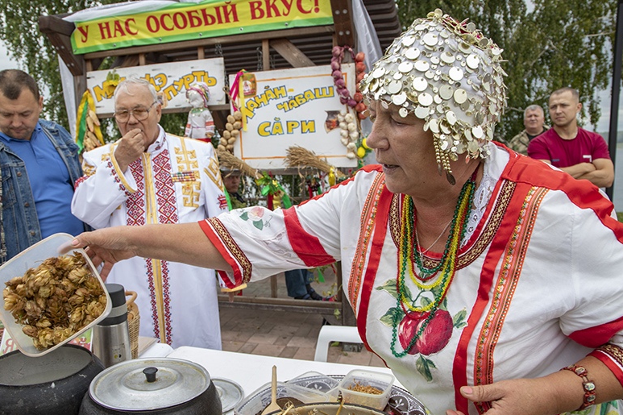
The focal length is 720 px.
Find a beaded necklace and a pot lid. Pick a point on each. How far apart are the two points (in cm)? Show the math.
Beaded necklace: pixel (427, 273), depth ≈ 127.5 cm
Pot lid: pixel (149, 383), depth ≈ 111.4 cm
Gap in the image plane ≈ 49.3 cm
Depth gap = 127.5 - 111.4 = 16.1 cm
Straight-line distance = √(gap in the image plane² + depth gap²) = √(49.3² + 16.1²) = 51.9 cm
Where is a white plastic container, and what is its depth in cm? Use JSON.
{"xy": [18, 271], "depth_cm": 135.8}
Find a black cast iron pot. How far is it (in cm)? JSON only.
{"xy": [34, 400], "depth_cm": 113.7}
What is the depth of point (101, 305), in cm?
133.4
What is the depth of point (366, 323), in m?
1.338
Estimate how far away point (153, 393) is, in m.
1.090
